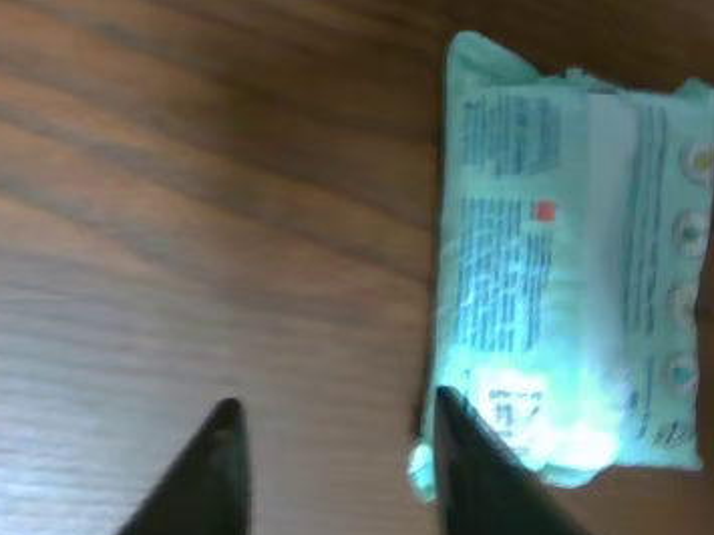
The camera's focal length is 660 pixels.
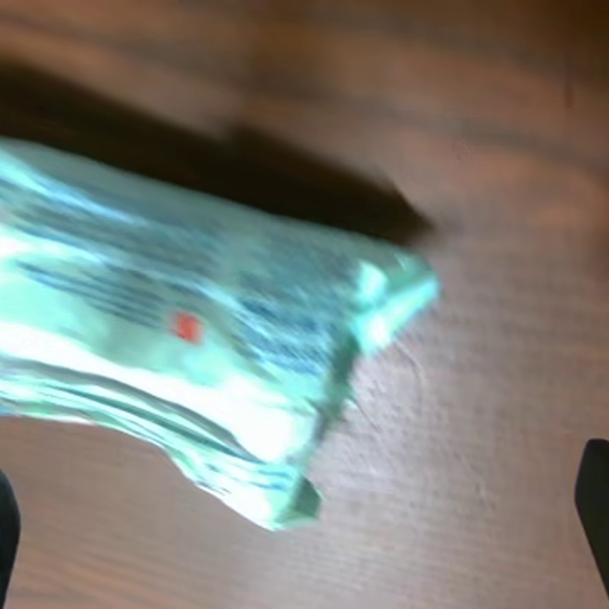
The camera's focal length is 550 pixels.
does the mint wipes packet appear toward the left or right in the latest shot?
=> left
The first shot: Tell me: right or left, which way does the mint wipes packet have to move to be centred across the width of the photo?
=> left
